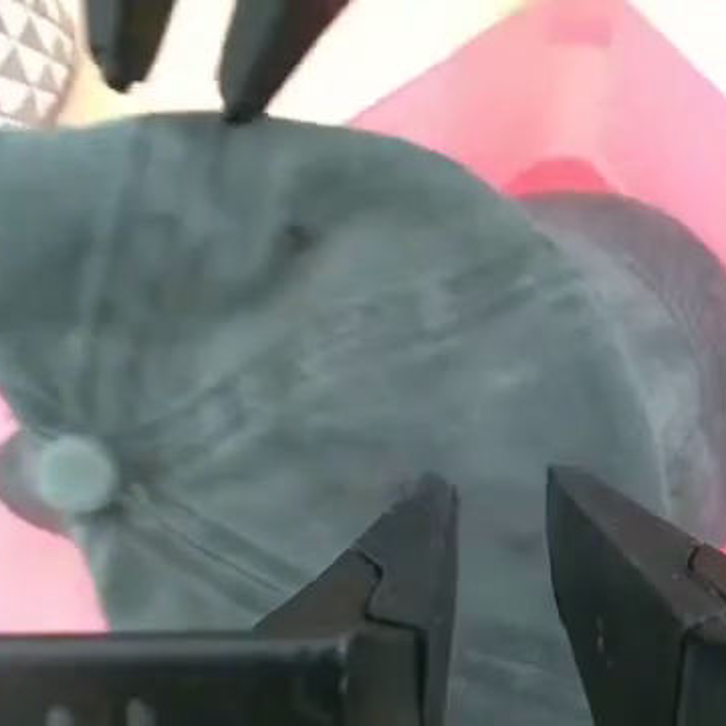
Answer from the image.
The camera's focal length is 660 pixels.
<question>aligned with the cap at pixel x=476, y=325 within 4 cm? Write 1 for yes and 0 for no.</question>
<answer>1</answer>
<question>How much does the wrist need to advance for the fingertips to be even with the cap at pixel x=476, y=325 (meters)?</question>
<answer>0.039 m</answer>
